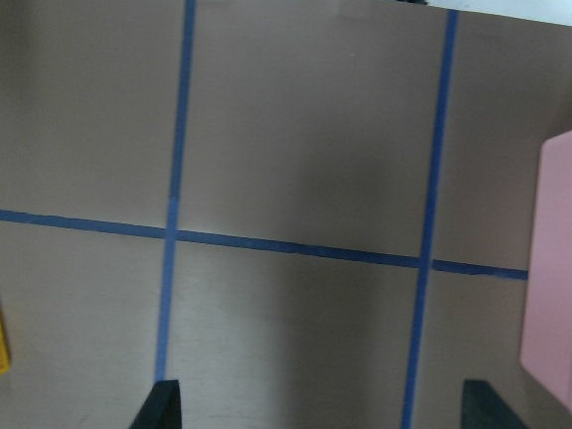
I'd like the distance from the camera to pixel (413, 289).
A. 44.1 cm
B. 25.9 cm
A. 44.1 cm
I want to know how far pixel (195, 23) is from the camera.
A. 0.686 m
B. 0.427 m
B. 0.427 m
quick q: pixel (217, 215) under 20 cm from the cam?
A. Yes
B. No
B. No
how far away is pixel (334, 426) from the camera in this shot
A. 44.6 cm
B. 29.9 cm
A. 44.6 cm
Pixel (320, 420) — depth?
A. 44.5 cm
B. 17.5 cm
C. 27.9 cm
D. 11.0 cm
A. 44.5 cm
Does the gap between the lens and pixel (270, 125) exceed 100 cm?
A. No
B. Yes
A. No
